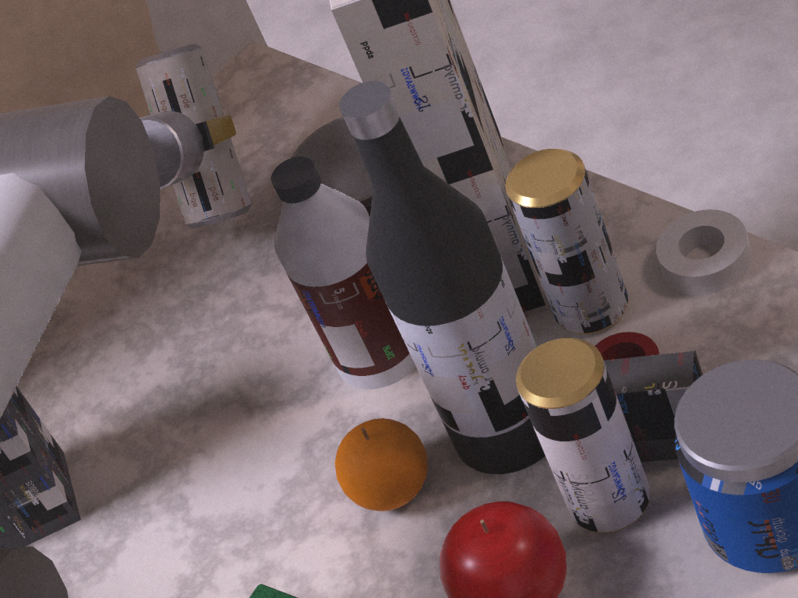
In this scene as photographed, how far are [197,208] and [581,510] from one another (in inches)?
16.69

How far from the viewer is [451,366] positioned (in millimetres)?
1159

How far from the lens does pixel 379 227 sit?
43.43 inches

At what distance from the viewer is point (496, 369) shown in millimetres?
1166

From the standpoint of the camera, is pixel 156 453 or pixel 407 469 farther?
pixel 156 453

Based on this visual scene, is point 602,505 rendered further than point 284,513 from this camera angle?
No

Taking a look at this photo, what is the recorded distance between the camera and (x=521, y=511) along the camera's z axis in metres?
1.128

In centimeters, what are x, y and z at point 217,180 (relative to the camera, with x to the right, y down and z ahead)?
(-13.7, -9.0, 142.2)

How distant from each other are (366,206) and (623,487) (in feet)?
1.244

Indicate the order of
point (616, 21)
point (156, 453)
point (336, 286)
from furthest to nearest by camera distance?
1. point (616, 21)
2. point (156, 453)
3. point (336, 286)

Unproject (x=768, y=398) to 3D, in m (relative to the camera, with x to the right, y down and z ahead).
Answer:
(0.211, 0.057, 1.074)

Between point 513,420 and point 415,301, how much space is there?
0.128 meters

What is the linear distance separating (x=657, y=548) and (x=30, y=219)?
428 mm

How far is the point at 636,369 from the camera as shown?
1166mm

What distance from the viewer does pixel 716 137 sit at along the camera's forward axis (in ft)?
7.473

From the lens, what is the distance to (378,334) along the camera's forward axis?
128.6 centimetres

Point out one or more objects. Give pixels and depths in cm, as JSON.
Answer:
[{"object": "jar", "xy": [743, 462], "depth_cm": 105.0}, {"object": "can", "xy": [199, 101], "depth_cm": 141.6}]

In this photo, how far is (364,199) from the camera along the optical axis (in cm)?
141.7
